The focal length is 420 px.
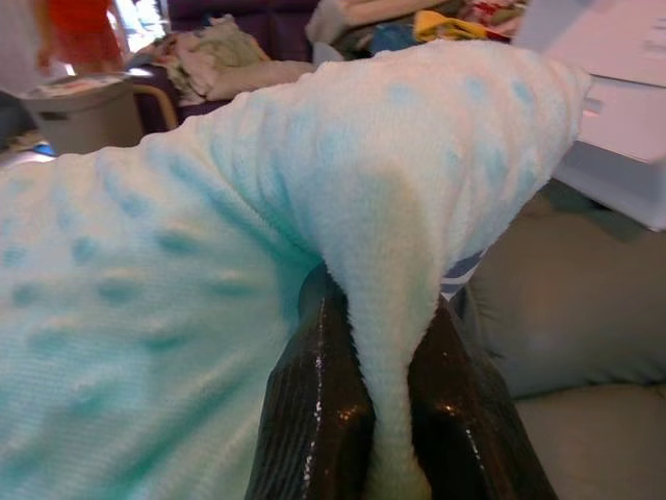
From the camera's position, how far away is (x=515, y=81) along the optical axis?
0.119 m

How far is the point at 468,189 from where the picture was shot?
0.284 ft

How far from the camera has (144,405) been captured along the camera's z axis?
0.296ft

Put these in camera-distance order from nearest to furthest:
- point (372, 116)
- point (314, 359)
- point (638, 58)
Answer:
point (314, 359), point (372, 116), point (638, 58)

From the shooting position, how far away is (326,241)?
7.3 cm

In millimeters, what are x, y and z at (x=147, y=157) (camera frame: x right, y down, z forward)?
(-57, -28, 130)

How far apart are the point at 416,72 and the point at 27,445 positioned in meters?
0.119

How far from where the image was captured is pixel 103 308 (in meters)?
0.098

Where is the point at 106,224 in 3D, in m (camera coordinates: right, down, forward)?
(-0.059, -0.006, 0.111)

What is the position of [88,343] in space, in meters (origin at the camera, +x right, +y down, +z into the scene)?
(-0.054, 0.021, 0.094)

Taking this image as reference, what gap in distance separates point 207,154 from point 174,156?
0.41 inches

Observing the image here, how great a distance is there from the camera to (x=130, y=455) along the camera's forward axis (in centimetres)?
8.6

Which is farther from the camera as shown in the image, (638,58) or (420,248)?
(638,58)

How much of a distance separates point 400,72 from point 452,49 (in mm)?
35

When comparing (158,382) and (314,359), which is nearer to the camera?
(314,359)

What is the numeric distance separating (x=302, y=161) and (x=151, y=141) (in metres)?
0.072

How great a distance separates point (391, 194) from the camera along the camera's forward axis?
0.067 metres

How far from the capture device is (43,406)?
0.288 ft

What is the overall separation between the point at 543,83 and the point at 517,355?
18.31 inches

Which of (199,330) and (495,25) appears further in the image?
(495,25)

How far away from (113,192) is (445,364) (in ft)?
0.339

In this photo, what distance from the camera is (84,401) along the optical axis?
0.089m

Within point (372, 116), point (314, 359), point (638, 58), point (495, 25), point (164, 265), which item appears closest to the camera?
point (314, 359)
